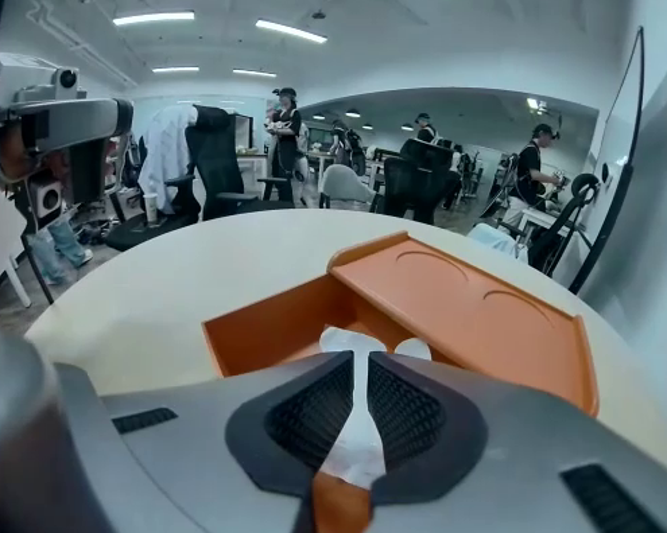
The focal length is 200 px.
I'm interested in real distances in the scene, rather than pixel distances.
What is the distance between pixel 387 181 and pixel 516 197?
1511mm

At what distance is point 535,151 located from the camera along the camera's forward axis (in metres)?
1.202

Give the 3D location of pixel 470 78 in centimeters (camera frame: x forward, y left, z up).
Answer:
(174.3, -180.9, 261.6)

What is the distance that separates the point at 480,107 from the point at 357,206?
12.051 ft

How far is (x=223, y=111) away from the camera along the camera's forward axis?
117.7cm

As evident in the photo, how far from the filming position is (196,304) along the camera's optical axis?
0.832 feet

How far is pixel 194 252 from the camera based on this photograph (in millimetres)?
345

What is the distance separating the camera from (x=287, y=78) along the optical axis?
16.348 ft

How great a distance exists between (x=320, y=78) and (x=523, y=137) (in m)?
5.357

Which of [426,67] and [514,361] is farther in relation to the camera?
[426,67]

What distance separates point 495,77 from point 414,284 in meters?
3.390

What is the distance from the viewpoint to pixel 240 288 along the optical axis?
289 millimetres

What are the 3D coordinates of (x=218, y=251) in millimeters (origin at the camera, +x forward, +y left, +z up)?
(358, 211, 26)

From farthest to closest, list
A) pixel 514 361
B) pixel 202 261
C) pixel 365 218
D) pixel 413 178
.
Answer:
pixel 413 178 > pixel 365 218 > pixel 202 261 > pixel 514 361

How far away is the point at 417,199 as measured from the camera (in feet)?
4.364

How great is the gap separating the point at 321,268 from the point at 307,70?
726.9 cm

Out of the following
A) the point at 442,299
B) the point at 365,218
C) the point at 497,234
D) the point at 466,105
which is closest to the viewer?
the point at 442,299

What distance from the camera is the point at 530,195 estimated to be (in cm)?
141.3

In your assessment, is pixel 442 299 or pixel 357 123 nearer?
pixel 442 299

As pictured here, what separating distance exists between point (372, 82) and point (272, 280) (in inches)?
185.04

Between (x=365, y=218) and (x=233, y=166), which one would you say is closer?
(x=365, y=218)

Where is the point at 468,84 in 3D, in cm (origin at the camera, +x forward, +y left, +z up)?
(181.1, -179.2, 256.1)

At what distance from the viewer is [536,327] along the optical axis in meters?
0.140
